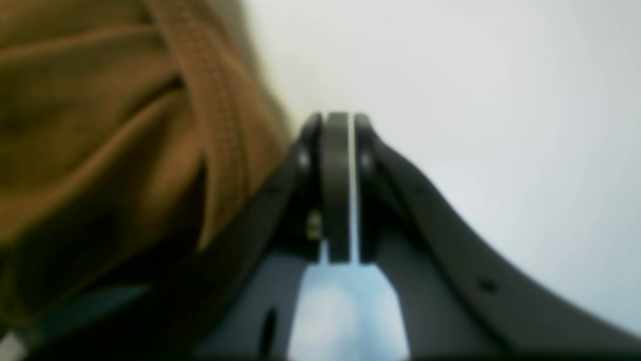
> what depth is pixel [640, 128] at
Around 16.4 cm
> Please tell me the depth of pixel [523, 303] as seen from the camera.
Around 5.3 cm
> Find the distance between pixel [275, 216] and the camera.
Around 7.7 cm
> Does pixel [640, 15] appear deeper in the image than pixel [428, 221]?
Yes
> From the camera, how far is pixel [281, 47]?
Around 15.3 cm
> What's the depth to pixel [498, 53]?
Around 15.5 cm
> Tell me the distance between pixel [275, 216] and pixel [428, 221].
Around 3.2 cm
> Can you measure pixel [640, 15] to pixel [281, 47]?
Around 17.1 cm
